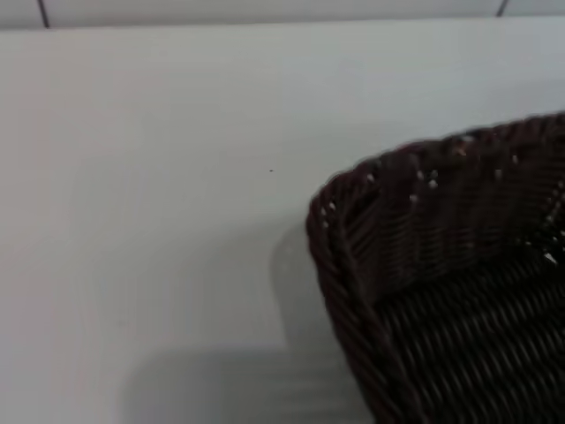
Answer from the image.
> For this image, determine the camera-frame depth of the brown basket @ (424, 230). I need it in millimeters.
Close to 298 millimeters.
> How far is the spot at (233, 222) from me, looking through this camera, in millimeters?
345 millimeters.
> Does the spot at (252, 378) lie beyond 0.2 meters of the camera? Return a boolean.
true
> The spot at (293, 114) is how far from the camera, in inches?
About 16 inches.
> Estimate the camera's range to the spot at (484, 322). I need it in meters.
0.31 meters or so.
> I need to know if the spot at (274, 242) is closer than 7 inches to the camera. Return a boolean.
false
